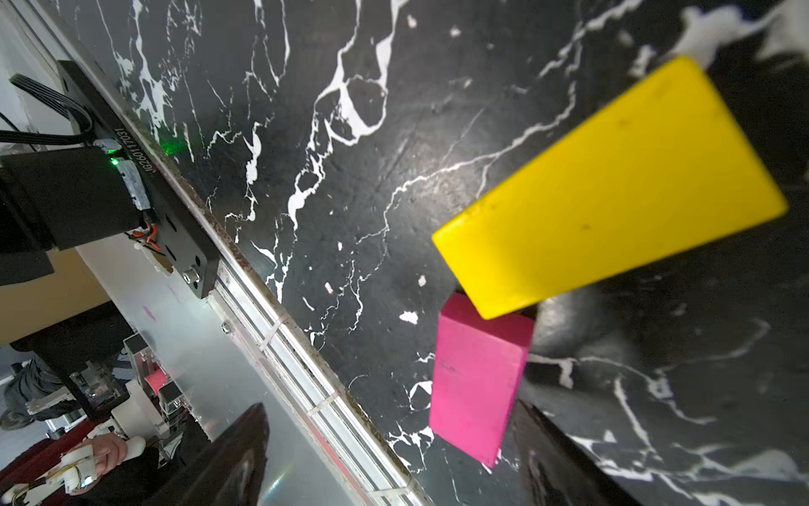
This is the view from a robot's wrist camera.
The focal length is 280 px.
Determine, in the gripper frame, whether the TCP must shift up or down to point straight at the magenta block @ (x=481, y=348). up
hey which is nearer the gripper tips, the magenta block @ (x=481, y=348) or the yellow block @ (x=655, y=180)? magenta block
